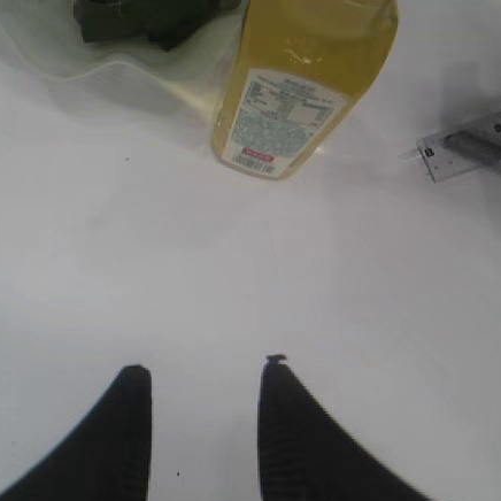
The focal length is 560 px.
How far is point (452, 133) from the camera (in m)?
0.364
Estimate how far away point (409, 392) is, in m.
0.340
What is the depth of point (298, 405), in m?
0.098
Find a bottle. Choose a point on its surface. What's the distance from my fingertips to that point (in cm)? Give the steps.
Where the fingertips would meet: pixel (206, 406), depth ≈ 12.0 cm
Bottle: pixel (311, 56), depth ≈ 21.9 cm
Forward = object depth - fingertip depth = 21.9 - 12.0 = 9.9 cm
Right of the fingertips ≈ 4.2 cm
Down from the fingertips ≈ -10.9 cm
Distance = √(forward² + right² + down²) = √(9.9² + 4.2² + (-10.9)²) = 15.3 cm
